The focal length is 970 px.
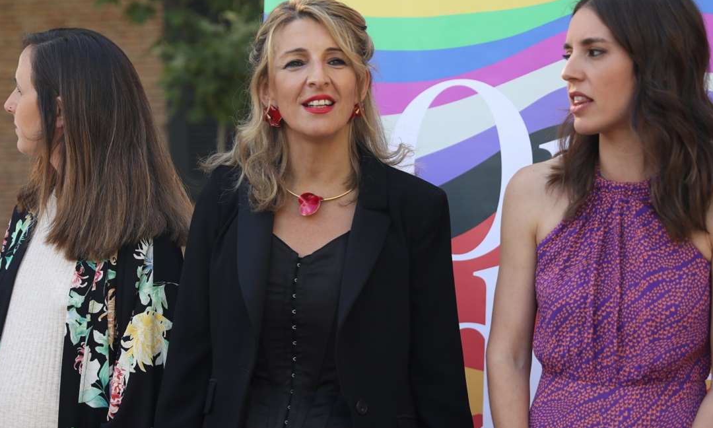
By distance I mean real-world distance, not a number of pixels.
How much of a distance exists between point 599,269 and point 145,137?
1399 mm

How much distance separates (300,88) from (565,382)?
102cm

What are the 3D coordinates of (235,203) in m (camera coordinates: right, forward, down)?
(-0.33, 2.67, -0.03)

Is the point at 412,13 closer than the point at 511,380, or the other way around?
the point at 511,380

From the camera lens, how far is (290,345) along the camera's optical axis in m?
2.50

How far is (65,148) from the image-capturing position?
2.85m

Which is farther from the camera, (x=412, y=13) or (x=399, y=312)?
(x=412, y=13)

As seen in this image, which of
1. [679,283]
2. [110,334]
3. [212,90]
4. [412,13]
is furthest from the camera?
[212,90]

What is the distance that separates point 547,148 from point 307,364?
1205 millimetres

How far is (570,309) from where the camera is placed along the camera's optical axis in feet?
7.67

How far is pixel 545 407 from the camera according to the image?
7.77 ft

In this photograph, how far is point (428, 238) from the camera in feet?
8.42

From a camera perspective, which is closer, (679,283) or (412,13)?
(679,283)

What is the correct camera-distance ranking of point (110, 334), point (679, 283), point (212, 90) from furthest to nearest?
point (212, 90) → point (110, 334) → point (679, 283)

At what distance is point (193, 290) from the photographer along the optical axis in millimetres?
2577

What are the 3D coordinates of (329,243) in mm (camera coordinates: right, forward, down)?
(-71, 2577, 78)

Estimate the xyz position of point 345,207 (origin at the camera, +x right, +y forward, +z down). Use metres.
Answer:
(-0.03, 2.66, -0.02)

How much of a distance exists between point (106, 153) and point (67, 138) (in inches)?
4.6

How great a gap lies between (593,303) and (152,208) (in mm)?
1302

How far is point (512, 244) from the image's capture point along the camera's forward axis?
2.49m

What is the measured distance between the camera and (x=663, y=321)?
7.45 ft

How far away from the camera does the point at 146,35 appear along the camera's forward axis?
977 cm

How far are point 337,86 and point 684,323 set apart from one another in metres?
1.07
